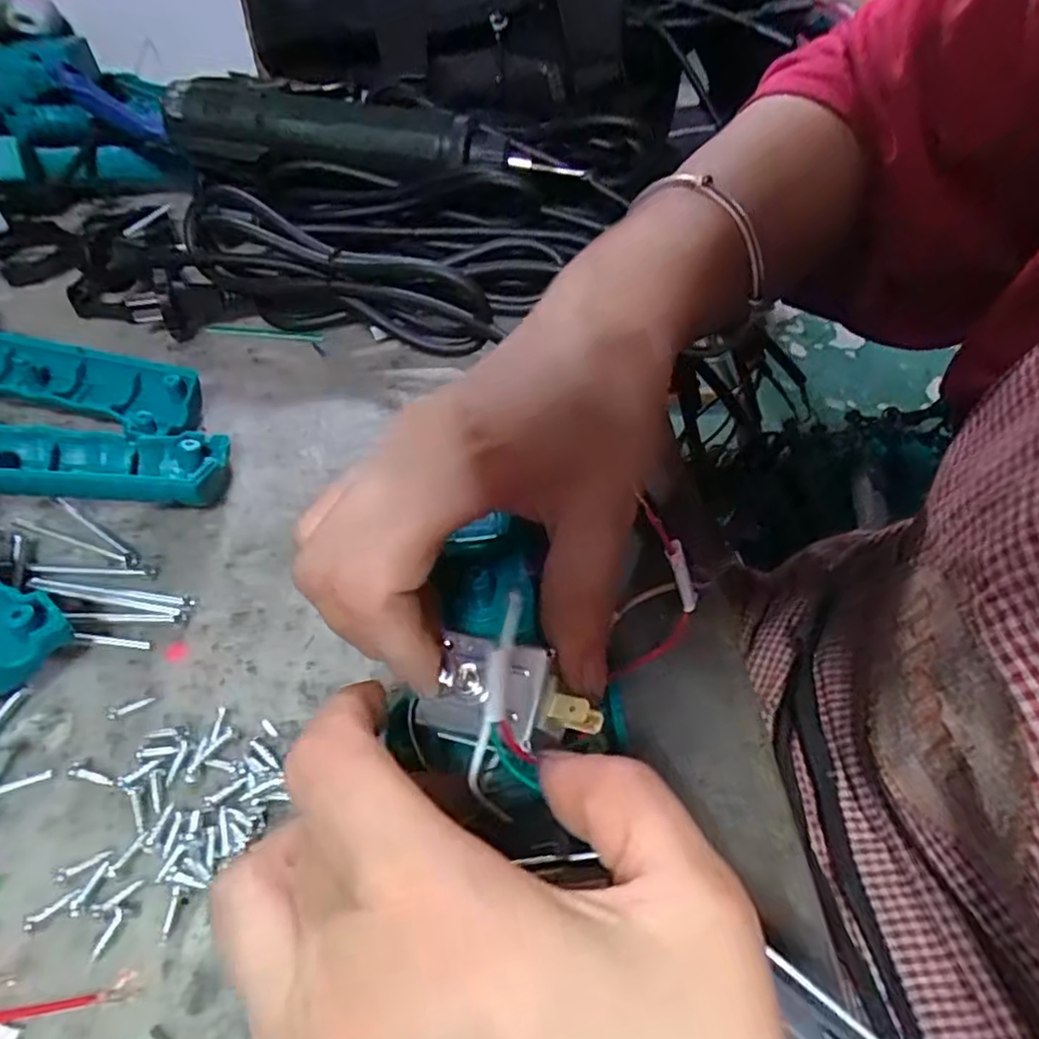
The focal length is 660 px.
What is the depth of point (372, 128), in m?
0.37
